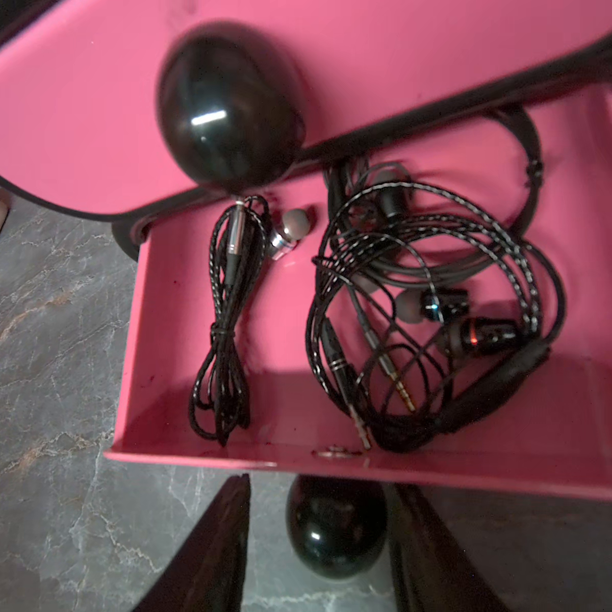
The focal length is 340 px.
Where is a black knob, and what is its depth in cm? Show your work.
Pixel: (232, 126)
Edges: (159, 125), (297, 89)
Apparent size = √((297 − 159)² + (125 − 89)²) = 143 px
True size ≈ 2.8 cm
Distance = focal length × true size ÷ apparent size = 340 × 2.8 ÷ 143 = 6.7 cm
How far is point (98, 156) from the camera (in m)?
0.10
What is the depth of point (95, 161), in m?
0.10
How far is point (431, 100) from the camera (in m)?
0.08
